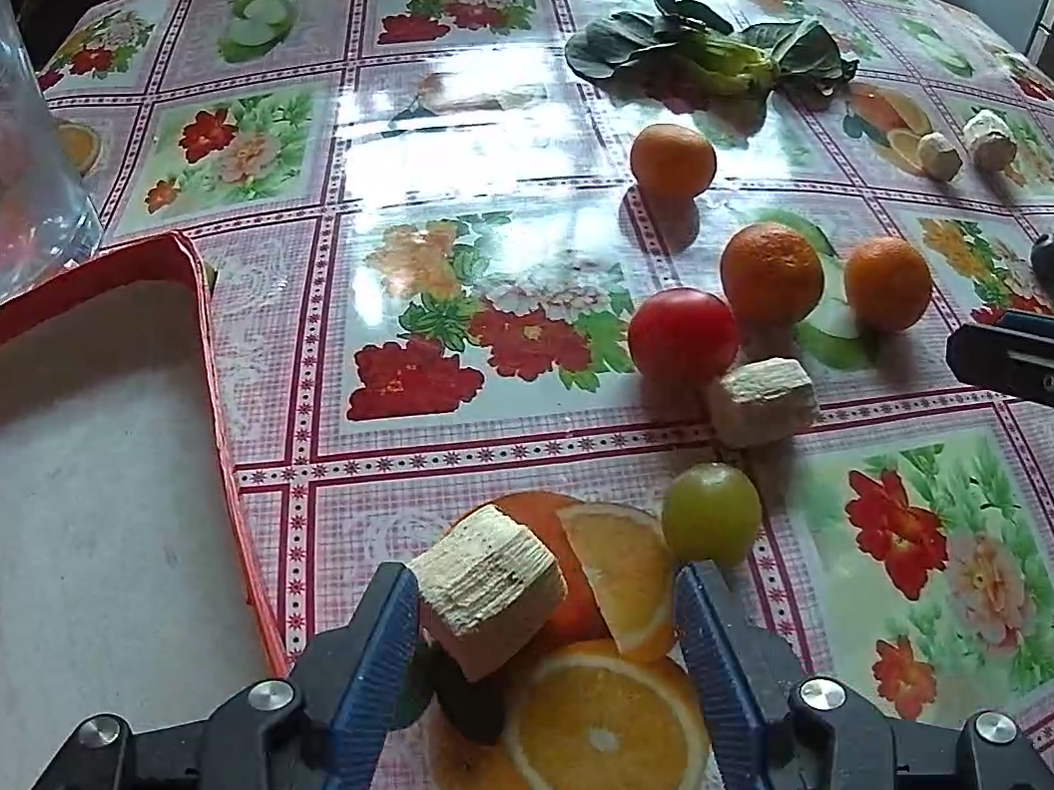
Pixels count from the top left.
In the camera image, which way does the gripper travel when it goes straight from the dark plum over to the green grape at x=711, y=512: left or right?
left
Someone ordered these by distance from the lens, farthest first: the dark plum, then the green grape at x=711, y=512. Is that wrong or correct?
correct
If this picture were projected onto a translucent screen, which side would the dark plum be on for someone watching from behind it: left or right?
left
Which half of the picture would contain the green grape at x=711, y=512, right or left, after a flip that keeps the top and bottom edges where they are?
left
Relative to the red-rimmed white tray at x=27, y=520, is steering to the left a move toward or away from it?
toward
